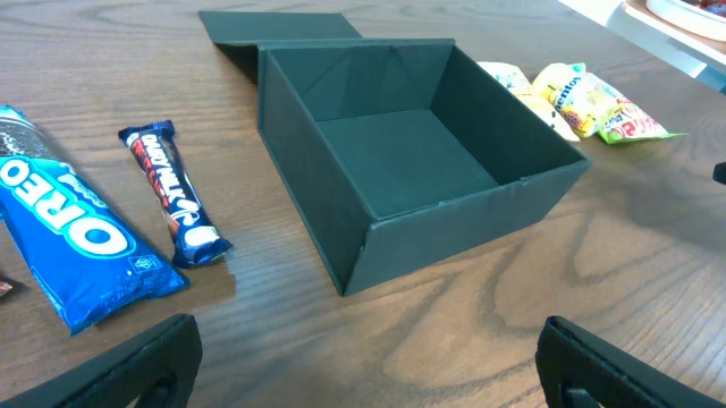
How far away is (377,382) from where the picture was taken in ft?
0.700

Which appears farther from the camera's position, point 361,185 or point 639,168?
point 639,168

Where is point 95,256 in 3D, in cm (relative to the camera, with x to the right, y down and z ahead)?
(-13.9, 2.7, 18.8)

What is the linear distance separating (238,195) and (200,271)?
2.71 inches

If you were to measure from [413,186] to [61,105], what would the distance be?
30.3 cm

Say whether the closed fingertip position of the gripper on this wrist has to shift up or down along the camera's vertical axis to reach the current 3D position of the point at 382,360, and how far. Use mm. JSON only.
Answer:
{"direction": "down", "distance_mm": 61}

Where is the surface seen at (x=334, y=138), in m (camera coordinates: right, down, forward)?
(-0.030, -0.062, 0.348)

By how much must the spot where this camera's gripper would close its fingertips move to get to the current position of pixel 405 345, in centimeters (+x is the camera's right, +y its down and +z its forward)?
(2.6, 5.5, 13.7)

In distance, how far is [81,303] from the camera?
17.7 cm

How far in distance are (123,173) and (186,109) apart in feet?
0.298

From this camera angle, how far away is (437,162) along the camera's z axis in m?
0.360

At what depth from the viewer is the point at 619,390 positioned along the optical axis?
0.065 metres

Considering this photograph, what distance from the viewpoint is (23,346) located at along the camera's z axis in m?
0.186

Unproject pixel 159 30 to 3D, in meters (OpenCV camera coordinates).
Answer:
(-0.233, -0.197, 0.412)

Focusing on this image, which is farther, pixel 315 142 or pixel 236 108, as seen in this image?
pixel 236 108

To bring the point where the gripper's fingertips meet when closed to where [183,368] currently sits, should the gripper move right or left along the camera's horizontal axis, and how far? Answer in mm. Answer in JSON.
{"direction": "left", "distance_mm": 43}

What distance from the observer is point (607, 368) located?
0.068 metres

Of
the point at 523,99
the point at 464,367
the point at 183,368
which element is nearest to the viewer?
the point at 183,368

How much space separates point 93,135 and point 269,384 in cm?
24.0

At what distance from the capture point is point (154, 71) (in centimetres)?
35.8

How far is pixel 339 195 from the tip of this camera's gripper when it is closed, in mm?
124

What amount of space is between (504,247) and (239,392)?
0.225 metres

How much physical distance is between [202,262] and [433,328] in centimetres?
15.2

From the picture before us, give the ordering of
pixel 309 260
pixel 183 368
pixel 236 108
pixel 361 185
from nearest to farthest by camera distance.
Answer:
1. pixel 183 368
2. pixel 309 260
3. pixel 361 185
4. pixel 236 108

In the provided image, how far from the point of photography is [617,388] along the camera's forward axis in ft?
0.216

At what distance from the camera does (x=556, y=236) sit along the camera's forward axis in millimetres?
332

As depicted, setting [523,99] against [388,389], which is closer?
[388,389]
